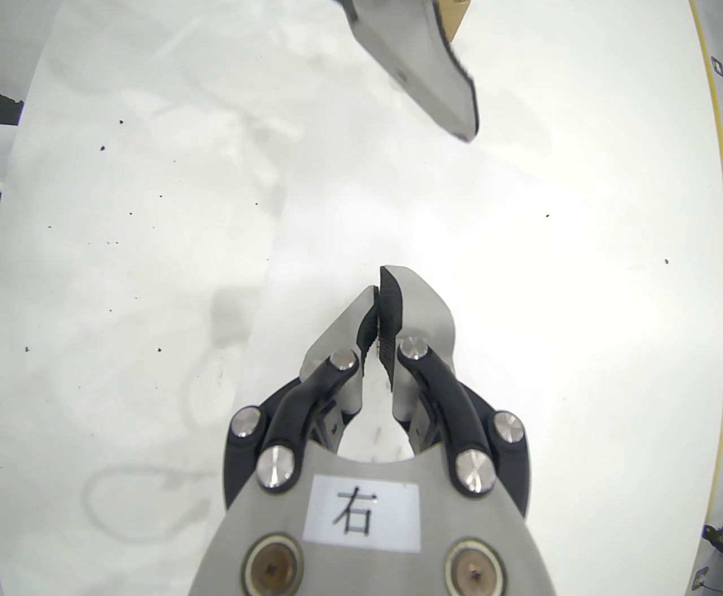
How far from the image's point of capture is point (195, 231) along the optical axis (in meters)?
0.17

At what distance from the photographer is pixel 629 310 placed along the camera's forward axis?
192mm

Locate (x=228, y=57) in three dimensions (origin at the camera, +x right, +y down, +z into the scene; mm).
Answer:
(-92, -155, 174)

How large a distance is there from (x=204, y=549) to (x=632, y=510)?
12.23 inches

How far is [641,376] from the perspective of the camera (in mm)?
191

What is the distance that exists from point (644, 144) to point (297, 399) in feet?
1.03

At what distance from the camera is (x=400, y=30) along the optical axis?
0.225 feet

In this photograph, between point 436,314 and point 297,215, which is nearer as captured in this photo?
point 436,314

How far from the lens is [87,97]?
6.43 inches

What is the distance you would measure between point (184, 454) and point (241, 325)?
0.280ft

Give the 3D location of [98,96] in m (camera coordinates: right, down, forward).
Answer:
(-0.180, -0.128, 0.164)

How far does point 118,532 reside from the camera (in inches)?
5.81

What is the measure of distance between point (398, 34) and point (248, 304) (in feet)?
0.48

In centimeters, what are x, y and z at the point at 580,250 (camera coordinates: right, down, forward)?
(15.6, -2.5, 18.9)

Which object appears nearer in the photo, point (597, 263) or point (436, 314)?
point (436, 314)

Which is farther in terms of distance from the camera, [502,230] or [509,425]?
[502,230]

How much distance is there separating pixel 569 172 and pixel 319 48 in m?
0.20

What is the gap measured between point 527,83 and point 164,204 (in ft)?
0.88

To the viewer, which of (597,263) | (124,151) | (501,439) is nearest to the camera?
(501,439)

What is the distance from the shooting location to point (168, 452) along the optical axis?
6.07 inches

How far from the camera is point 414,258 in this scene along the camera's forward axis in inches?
6.88

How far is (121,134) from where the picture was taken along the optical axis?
0.16 metres

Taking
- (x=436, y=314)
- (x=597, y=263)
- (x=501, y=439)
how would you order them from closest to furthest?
1. (x=501, y=439)
2. (x=436, y=314)
3. (x=597, y=263)
